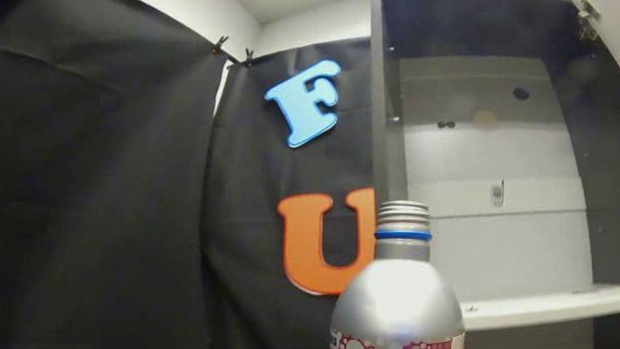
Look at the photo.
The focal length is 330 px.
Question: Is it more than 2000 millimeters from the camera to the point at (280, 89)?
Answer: No.

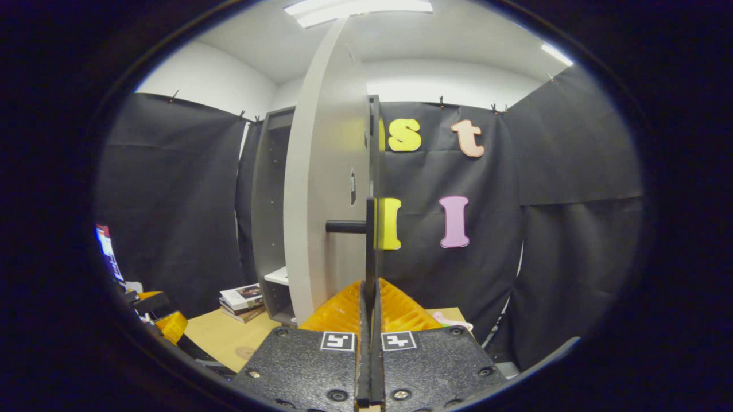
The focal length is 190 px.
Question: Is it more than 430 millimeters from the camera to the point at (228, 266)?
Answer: Yes.

